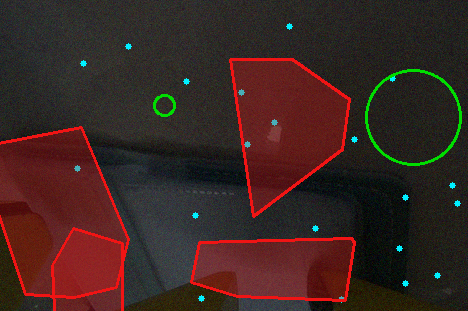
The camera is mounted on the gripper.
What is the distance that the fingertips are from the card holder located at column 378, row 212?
roughly 1.5 inches
